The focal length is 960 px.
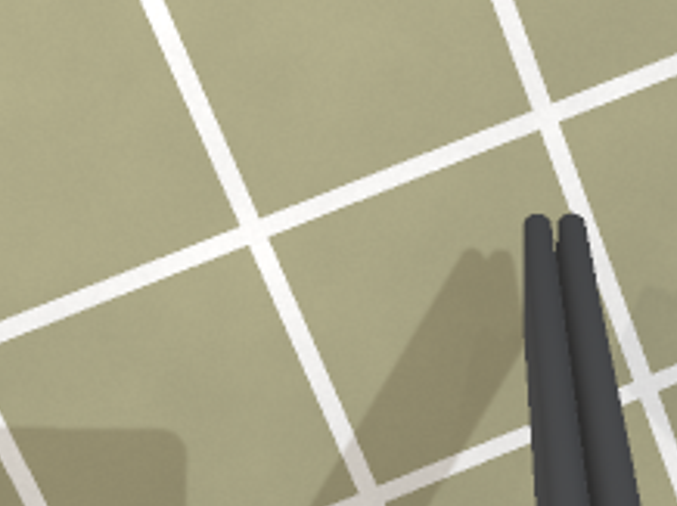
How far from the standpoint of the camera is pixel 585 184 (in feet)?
0.53

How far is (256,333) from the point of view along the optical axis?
0.17 meters

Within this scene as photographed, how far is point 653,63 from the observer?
15.5cm

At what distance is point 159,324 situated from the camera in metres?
0.17

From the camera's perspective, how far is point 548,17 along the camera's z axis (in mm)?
154

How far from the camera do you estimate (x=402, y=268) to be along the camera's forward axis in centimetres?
16.7
